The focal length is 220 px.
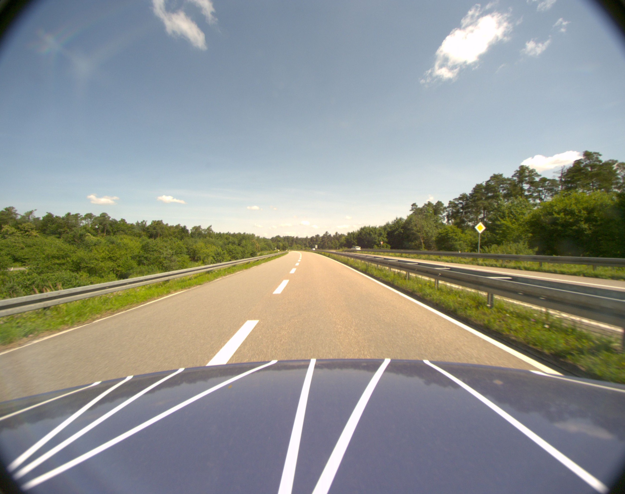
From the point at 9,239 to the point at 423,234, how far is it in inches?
5182

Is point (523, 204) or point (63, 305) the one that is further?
point (523, 204)

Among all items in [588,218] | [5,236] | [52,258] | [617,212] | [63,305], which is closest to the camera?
[63,305]

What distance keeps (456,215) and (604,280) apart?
228ft

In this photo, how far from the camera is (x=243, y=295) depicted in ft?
26.6

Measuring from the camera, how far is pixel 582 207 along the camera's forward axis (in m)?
23.0

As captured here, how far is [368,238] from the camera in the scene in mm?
70844

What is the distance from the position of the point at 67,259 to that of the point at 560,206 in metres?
67.7

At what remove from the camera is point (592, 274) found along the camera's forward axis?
8.56 m

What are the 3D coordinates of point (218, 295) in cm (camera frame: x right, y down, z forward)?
(-363, 175, 841)

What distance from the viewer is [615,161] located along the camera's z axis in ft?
145

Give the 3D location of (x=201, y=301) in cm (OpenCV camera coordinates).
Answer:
(-375, 175, 736)

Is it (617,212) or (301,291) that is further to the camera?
(617,212)

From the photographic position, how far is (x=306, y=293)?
7994 mm

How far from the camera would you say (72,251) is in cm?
3488

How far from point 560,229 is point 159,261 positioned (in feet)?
255

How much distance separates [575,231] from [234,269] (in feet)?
113

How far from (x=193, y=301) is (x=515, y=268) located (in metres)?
15.5

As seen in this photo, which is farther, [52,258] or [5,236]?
[5,236]

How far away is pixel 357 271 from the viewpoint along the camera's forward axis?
14299mm

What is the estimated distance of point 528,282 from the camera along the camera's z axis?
8.35m

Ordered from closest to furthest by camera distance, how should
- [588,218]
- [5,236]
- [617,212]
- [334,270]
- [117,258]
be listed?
[334,270] → [617,212] → [588,218] → [117,258] → [5,236]

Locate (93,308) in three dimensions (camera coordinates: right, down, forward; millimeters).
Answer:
(-5879, 1581, 5861)
